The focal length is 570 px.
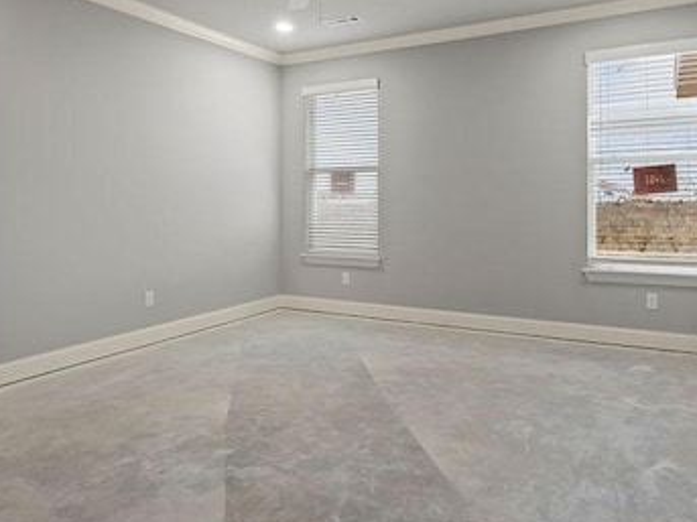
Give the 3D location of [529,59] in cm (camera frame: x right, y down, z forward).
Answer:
(157, -175, 460)

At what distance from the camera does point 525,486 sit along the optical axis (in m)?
2.38

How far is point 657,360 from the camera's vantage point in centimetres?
398

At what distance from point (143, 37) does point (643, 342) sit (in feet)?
15.4

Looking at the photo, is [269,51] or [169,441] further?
[269,51]

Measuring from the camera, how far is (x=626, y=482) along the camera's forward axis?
2367 mm

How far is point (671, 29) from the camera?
3.96m

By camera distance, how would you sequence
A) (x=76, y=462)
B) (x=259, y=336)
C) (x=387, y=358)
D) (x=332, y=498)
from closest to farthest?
(x=332, y=498), (x=76, y=462), (x=387, y=358), (x=259, y=336)

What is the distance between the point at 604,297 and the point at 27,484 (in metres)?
3.92

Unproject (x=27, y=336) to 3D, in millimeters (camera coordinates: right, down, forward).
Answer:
(-2111, 470, 4096)

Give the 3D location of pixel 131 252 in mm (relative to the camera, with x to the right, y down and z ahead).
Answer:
(-1708, -95, 4744)

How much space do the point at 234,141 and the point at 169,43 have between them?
43.0 inches

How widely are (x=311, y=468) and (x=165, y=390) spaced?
1508 millimetres

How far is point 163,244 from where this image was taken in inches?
197

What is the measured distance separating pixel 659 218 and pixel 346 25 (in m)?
3.15

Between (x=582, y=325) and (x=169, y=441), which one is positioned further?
(x=582, y=325)

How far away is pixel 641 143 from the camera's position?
4.22 metres

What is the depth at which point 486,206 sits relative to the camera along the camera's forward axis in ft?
16.2

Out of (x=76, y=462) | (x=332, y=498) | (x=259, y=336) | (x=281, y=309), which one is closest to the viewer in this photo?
(x=332, y=498)

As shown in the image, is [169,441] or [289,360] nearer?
[169,441]

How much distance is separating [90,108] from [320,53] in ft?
7.80

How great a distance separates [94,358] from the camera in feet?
14.8

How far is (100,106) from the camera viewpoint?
14.4 ft
